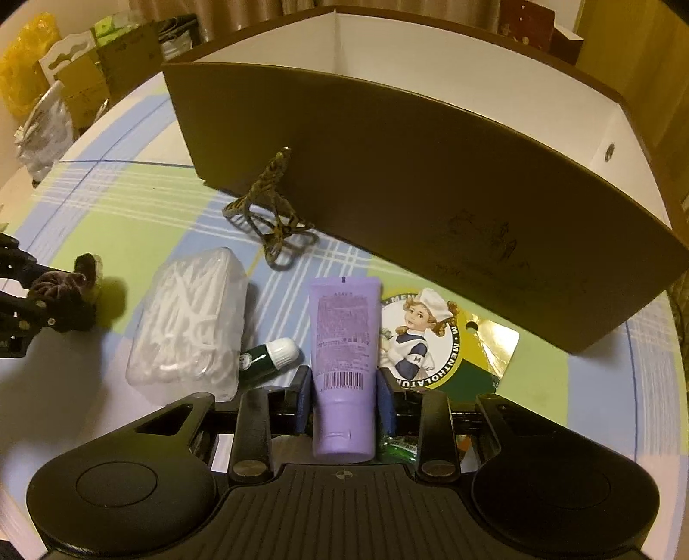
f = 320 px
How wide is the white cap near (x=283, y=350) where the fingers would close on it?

0.6 inches, roughly.

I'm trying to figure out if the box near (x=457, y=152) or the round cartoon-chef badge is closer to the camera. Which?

The box is closer to the camera.

